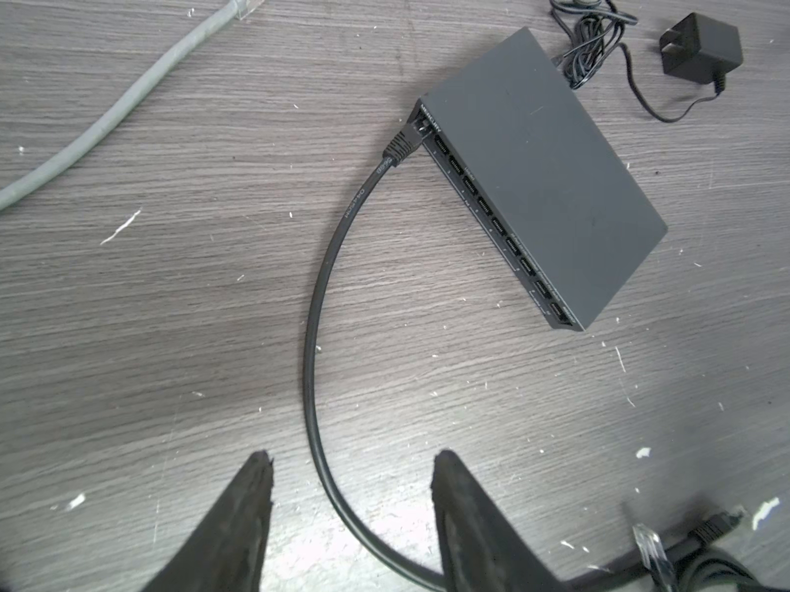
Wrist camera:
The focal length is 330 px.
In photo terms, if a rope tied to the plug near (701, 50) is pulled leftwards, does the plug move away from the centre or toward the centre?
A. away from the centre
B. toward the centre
B
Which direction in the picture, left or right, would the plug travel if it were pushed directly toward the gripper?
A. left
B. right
A
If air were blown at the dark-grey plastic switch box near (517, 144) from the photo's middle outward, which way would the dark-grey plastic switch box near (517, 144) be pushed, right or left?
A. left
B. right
B
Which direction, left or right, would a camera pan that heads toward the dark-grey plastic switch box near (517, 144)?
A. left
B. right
B
